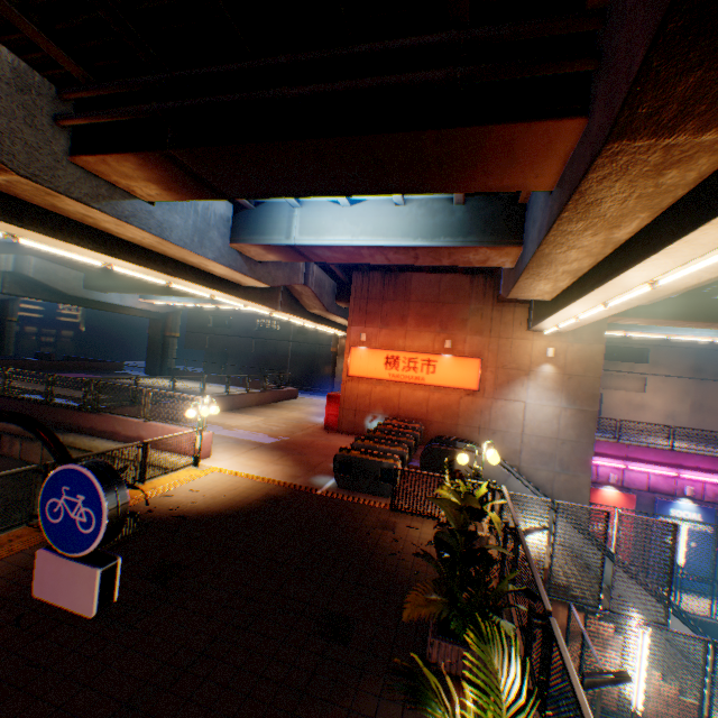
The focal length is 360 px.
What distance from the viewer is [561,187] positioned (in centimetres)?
605

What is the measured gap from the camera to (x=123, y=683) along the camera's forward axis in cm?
418

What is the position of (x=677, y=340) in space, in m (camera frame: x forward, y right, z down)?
(36.25, 32.12, -1.87)

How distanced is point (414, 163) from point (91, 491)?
6.65m

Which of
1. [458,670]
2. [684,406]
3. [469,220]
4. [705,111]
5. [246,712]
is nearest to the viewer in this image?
[705,111]

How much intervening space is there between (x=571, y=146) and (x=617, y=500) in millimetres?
20653

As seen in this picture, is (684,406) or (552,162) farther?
(684,406)

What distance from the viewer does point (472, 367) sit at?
57.6 ft

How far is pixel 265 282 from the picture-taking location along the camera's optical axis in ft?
50.0

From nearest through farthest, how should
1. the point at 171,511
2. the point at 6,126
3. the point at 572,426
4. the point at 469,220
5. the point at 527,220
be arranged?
the point at 6,126, the point at 171,511, the point at 527,220, the point at 469,220, the point at 572,426

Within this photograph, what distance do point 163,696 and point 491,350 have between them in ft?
54.3

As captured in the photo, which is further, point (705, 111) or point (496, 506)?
point (496, 506)

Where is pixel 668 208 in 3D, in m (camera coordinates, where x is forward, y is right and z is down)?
(5.47, 4.71, -2.30)

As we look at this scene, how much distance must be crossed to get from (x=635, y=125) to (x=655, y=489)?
72.0ft

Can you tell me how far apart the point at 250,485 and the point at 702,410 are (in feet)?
147

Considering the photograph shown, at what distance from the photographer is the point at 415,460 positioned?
1522cm

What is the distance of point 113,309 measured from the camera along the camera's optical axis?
3375 cm

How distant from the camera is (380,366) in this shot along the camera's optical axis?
18781 mm

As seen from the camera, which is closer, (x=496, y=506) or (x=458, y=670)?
(x=458, y=670)

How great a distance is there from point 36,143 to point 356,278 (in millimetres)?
13948

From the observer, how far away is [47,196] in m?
7.67

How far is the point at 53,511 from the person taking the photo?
2.23m

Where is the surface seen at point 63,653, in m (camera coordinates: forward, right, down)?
(4.49, -3.70, 3.68)
